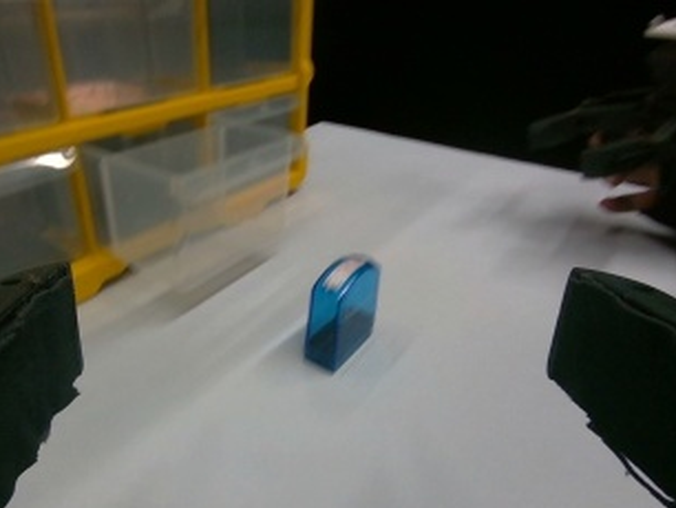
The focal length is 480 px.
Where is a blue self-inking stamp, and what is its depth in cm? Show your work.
Pixel: (343, 310)
Edges: (334, 370), (350, 256)
Size in pixels = sqrt((350 - 334)^2 + (370 - 256)^2) = 115 px
Physical size ≈ 6.7 cm
Distance = focal length * physical size / size in pixels = 480 * 6.7 / 115 = 28.0 cm
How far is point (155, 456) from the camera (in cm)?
23.3
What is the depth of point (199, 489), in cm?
21.8
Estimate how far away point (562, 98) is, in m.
0.611
